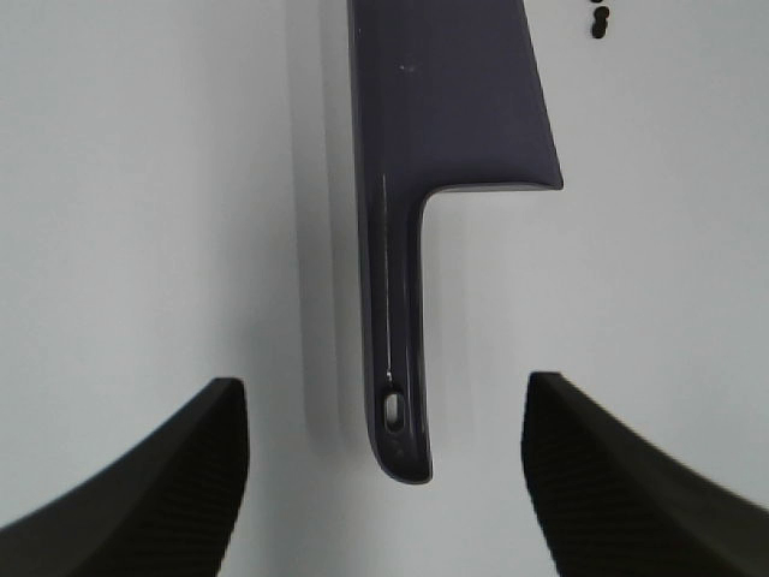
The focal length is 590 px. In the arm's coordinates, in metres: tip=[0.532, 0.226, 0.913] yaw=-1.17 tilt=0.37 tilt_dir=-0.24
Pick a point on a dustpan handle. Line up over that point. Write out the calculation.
Dustpan handle: pixel (403, 350)
Spot straight below the gripper: (292, 300)
Offset right in the image ≈ 0.057 m
Offset up in the image ≈ -0.027 m
Image right, in the arm's axes = (cos(yaw), sin(yaw)) = (cos(-1.17), sin(-1.17)) = (0.390, -0.921)
Image up, in the arm's axes = (-sin(yaw), cos(yaw)) = (0.921, 0.390)
Move = offset right × image right + offset up × image up = 0.057 × (0.390, -0.921) + (-0.027) × (0.921, 0.390) = (-0.003, -0.063) m
Target = tip + move = (0.532, 0.226) + (-0.003, -0.063) = (0.529, 0.163) m
Length of the move = √((-0.003)² + (-0.063)²) = 0.063 m
Lined up already (within 0.02 m)? 0.063 ≥ 0.02, so no
